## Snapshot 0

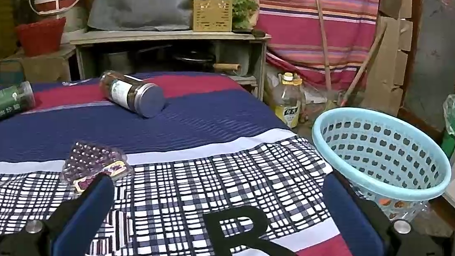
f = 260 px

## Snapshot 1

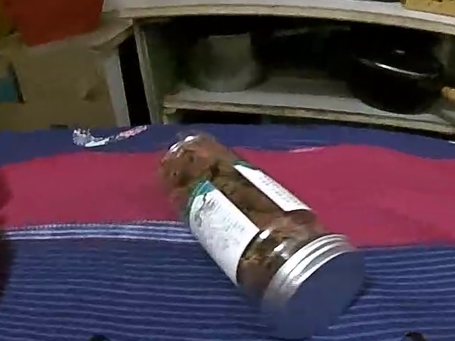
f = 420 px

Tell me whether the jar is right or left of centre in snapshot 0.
left
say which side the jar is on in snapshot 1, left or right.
right
